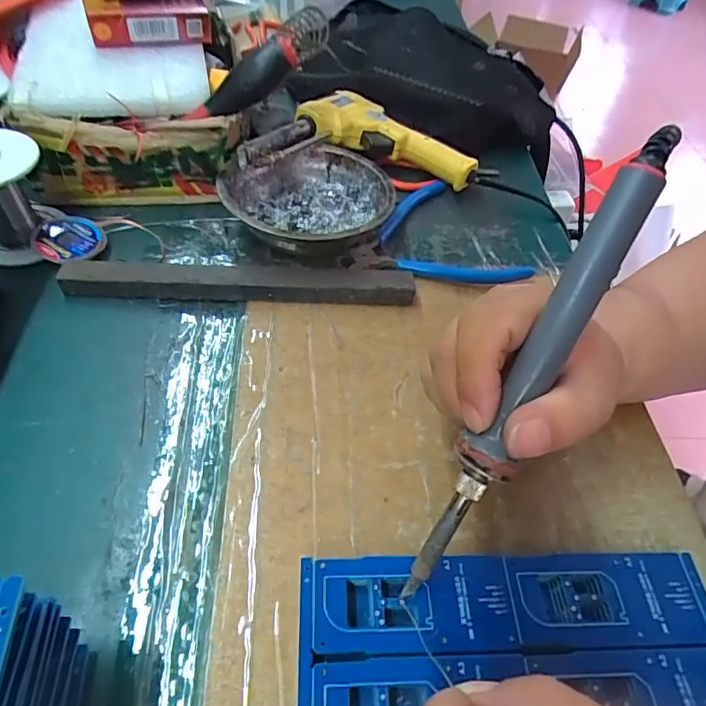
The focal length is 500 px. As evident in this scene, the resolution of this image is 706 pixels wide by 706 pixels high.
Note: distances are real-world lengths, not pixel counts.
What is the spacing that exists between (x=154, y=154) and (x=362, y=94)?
20.2 cm

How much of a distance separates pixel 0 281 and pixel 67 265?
0.05 metres

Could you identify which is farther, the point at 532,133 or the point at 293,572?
the point at 532,133

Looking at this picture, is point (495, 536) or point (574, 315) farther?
point (495, 536)

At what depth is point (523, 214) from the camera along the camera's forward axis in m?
0.44

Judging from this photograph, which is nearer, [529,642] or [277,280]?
[529,642]

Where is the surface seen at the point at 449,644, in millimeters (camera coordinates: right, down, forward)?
(42, 126, 217)

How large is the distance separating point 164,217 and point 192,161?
0.05 meters

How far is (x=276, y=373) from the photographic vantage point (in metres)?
0.31

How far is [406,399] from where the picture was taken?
31.1 centimetres

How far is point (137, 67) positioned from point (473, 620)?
1.386 ft

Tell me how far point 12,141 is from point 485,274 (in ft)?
1.09

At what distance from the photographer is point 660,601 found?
236 millimetres

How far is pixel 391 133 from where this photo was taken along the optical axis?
1.401 feet

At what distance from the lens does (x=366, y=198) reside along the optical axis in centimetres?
40.4

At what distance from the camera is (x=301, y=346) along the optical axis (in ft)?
1.08

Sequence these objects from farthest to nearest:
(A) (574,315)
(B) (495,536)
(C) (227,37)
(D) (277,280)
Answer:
(C) (227,37) > (D) (277,280) > (B) (495,536) > (A) (574,315)

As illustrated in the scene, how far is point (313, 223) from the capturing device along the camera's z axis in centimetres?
37.0

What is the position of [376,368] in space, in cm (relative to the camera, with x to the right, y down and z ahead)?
(1.5, 1.0, 32.3)

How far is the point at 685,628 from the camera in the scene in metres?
0.23

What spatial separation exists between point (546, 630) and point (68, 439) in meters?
0.26

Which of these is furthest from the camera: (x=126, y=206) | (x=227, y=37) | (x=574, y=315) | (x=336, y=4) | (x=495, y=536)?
(x=336, y=4)

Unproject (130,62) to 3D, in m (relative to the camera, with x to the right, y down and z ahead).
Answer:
(-0.166, -0.217, 0.377)
